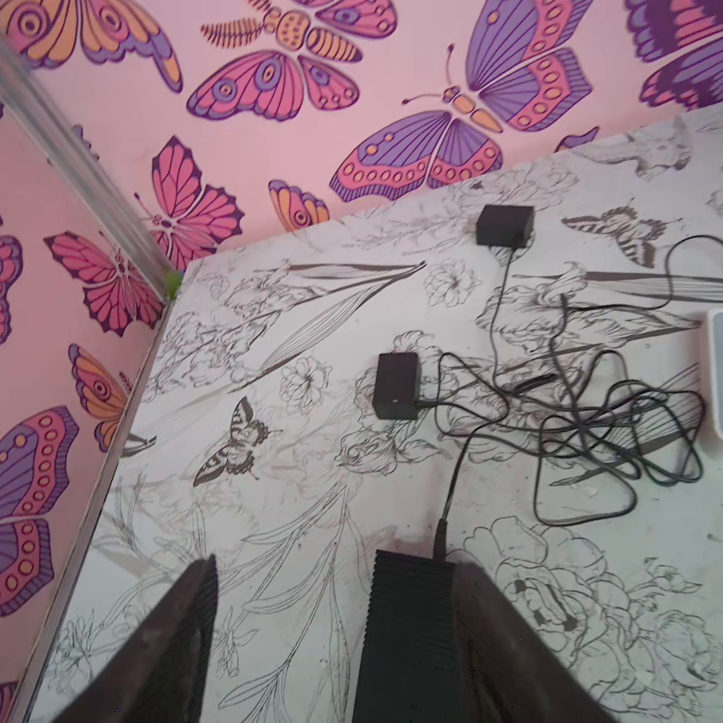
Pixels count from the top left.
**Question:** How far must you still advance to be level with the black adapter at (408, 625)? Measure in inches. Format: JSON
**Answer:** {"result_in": 3.2}

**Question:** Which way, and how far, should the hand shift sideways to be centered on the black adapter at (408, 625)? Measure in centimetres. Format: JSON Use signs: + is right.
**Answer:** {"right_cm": 4.6}

